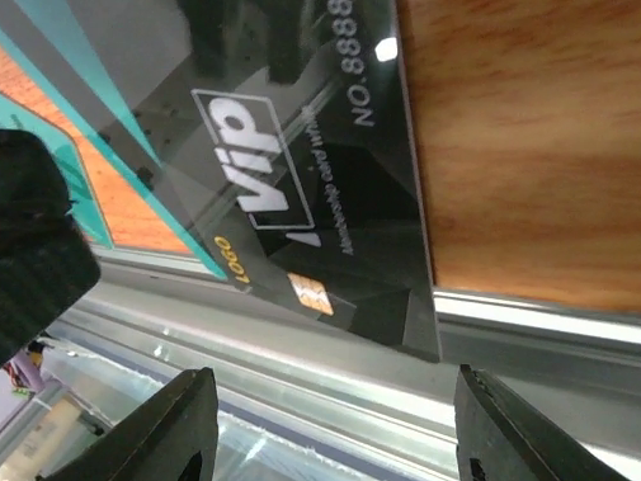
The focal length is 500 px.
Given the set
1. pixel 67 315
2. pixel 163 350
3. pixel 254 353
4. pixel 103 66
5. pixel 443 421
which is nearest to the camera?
pixel 103 66

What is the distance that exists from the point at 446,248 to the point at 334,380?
0.073 m

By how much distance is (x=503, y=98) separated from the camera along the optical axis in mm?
50

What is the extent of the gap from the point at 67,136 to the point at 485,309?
101mm

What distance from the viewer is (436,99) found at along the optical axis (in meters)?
0.054

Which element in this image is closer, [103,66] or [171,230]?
[103,66]

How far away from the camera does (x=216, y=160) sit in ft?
0.281

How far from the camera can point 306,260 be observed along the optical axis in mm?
94

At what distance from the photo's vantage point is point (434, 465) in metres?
0.143

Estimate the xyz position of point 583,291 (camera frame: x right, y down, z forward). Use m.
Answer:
(0.034, 0.007, 0.064)

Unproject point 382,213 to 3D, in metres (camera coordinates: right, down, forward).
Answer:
(0.009, -0.004, 0.072)

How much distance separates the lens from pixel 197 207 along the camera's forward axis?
0.103 meters

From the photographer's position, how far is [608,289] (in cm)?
6.2

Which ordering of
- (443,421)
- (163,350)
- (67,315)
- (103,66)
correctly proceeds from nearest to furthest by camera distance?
(103,66)
(443,421)
(163,350)
(67,315)

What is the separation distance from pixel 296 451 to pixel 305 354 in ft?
0.261

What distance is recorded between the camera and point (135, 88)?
83mm

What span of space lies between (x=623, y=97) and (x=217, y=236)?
8.2cm

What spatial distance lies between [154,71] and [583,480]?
8.0 cm

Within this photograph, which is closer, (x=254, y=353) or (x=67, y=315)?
(x=254, y=353)

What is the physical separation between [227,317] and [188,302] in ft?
0.079

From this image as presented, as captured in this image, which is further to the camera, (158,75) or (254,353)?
(254,353)

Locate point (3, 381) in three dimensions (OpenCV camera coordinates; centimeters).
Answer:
(-43.9, 19.5, 70.5)

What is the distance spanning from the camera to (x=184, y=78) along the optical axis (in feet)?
0.242
